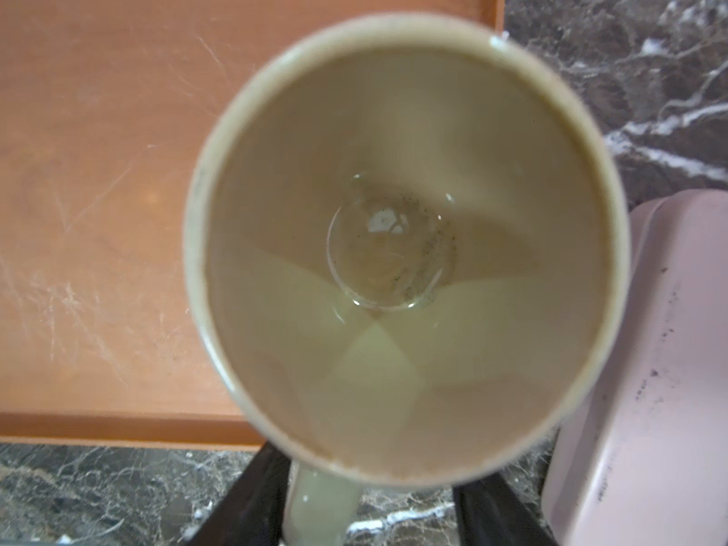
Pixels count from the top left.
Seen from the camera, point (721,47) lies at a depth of 13 cm.
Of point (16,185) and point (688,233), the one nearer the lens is point (688,233).
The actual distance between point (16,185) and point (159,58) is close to 9 cm.
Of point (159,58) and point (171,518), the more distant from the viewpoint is point (171,518).
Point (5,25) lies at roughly 14 cm from the camera.
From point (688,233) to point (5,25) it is 30 cm.
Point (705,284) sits 12 cm from the camera.
